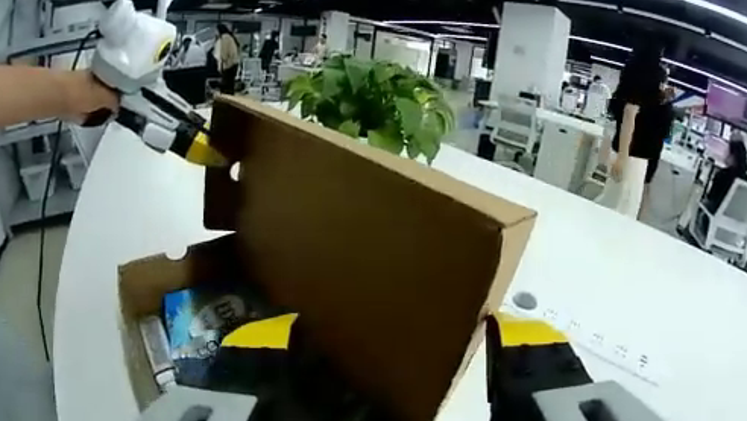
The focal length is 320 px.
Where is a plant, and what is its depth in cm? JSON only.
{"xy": [386, 104], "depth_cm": 60.7}
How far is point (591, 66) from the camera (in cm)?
532.8
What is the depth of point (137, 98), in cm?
21.3
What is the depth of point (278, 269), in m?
0.265
